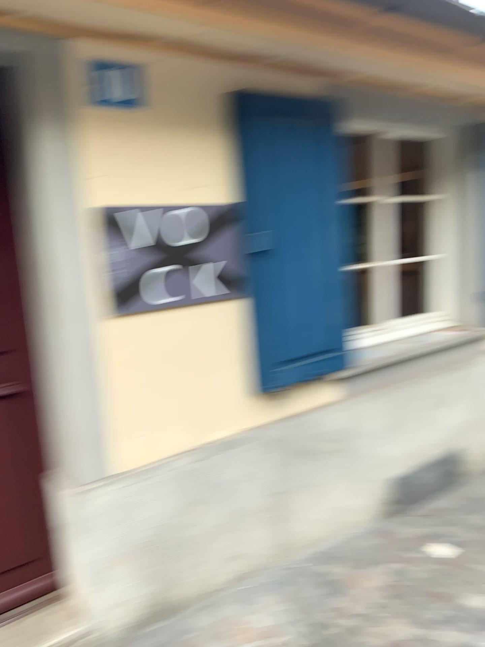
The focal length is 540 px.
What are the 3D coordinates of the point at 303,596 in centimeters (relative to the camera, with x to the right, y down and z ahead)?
(26, 118, 232)

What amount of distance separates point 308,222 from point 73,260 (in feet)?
3.61

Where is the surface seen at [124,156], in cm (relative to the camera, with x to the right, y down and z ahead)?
(-43, -59, 194)

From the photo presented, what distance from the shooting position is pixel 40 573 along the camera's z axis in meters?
2.10

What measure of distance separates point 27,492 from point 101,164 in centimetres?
124

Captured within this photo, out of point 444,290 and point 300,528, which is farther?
point 444,290

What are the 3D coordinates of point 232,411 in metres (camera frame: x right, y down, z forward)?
(-0.05, 0.39, 2.32)

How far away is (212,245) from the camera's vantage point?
2.18 metres

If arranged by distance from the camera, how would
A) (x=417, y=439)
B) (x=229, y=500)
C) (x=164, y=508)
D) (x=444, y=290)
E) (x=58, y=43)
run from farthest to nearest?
(x=444, y=290) → (x=417, y=439) → (x=229, y=500) → (x=164, y=508) → (x=58, y=43)

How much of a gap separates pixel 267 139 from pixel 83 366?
1210mm

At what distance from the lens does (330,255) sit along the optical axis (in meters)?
2.57

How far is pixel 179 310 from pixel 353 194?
1444 mm

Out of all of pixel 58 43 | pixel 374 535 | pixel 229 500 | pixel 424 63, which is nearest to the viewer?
pixel 58 43

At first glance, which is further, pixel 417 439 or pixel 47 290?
pixel 417 439

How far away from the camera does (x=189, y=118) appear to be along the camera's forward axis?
210 cm

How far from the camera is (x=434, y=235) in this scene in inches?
139

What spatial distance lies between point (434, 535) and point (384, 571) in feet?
1.54

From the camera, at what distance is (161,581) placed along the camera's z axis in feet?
6.97

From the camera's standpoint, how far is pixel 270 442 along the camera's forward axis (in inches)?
95.9

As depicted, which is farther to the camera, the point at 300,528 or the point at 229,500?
the point at 300,528

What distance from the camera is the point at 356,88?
268 cm

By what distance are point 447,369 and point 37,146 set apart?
2.64 m

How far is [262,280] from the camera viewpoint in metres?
2.32
